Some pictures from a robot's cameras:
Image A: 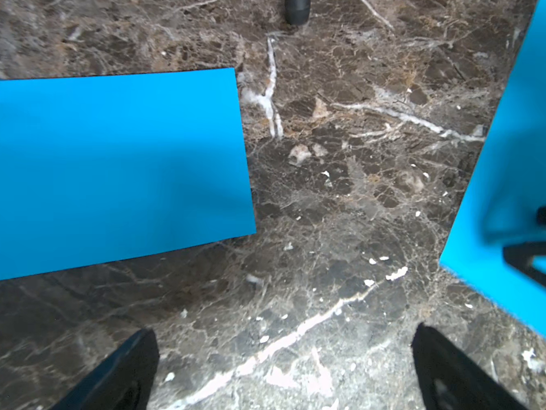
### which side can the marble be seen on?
right

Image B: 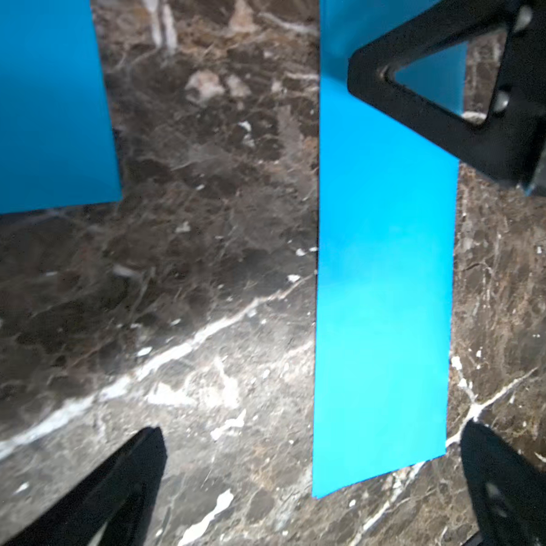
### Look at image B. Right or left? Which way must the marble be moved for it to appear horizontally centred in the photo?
right

